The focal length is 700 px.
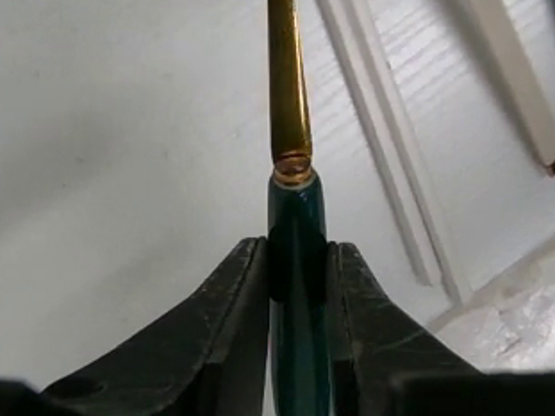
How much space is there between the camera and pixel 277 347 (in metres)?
0.15

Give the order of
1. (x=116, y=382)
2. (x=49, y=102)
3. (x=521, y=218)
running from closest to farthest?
(x=116, y=382) < (x=49, y=102) < (x=521, y=218)

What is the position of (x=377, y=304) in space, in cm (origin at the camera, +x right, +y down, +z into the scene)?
(1.5, 1.4, 10.4)

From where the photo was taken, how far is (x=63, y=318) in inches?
9.24

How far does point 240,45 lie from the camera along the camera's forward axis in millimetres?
213

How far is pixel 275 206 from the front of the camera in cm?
13.6

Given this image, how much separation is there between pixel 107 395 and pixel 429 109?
183 millimetres

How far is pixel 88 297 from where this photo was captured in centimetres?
23.4

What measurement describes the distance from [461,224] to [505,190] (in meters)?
0.02

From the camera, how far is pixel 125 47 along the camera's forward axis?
207 mm

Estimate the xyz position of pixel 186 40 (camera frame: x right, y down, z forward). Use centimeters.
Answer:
(-2.7, -5.0, 21.0)

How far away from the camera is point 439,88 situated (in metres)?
0.23

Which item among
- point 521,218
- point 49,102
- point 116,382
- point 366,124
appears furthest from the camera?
point 521,218

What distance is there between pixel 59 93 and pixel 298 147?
0.11 m

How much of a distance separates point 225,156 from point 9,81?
6.7 centimetres

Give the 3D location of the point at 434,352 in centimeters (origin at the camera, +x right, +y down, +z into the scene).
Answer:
(1.9, 1.8, 8.5)

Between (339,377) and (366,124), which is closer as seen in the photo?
(339,377)

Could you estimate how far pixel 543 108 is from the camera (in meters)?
0.23

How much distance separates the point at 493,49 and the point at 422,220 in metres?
0.07

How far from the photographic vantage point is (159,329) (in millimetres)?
97

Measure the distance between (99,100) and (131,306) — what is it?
0.07 m

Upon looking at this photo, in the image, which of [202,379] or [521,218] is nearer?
[202,379]
